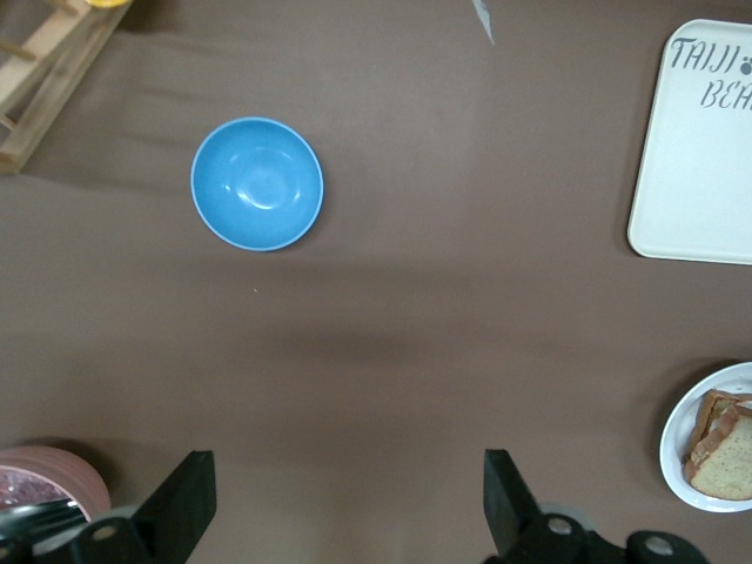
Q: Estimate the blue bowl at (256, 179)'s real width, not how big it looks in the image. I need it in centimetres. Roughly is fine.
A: Roughly 13 cm.
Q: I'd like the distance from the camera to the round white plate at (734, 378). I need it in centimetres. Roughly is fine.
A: Roughly 58 cm.
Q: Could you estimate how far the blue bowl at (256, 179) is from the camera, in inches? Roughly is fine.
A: Roughly 20 in.
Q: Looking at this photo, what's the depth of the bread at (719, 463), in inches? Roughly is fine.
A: Roughly 23 in.
